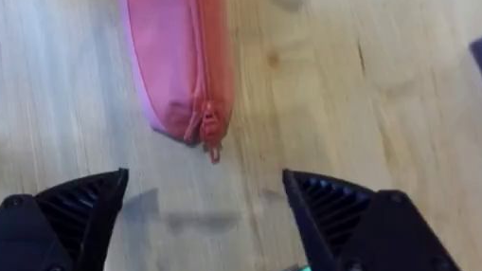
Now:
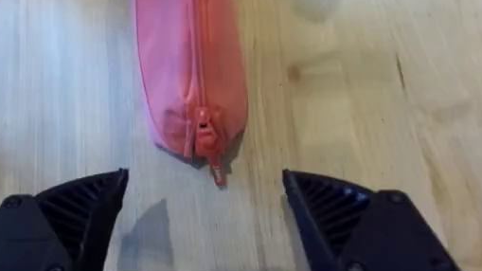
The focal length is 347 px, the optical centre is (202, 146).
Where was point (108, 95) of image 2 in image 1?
[100, 81]
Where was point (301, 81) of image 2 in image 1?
[279, 65]
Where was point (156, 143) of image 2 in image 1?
[154, 126]
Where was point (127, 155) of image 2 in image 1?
[125, 138]
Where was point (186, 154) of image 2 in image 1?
[185, 138]
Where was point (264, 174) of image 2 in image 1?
[251, 150]
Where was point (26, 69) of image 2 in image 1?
[9, 56]
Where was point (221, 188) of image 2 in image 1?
[214, 162]
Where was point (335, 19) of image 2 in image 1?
[307, 7]
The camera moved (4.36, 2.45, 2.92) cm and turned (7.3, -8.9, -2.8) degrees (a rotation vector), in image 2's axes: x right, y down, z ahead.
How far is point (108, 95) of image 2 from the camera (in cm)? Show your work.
In image 1: (100, 81)
Lens distortion: small
Corrected for the turn = (100, 81) rotated by (-7.3, 8.9, 2.8) degrees = (160, 124)
Disparity in x = 160 - 108 = 52 px
Pixels from centre = 160 - 202 = -42 px
Depth = (focal length * move right - pixels from centre * move ahead) / disparity = (347 * 4.36 - (-42) * 2.92) / 52 = (1512.92 - (-122.64)) / 52 = 1635.56 / 52 = 31.5 cm
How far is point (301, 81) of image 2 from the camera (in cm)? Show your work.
In image 1: (279, 65)
Lens distortion: small
Corrected for the turn = (279, 65) rotated by (-7.3, 8.9, 2.8) degrees = (339, 113)
Disparity in x = 339 - 301 = 38 px
Pixels from centre = 339 - 202 = 137 px
Depth = (focal length * move right - pixels from centre * move ahead) / disparity = (347 * 4.36 - 137 * 2.92) / 38 = (1512.92 - 400.04) / 38 = 1112.88 / 38 = 29.3 cm
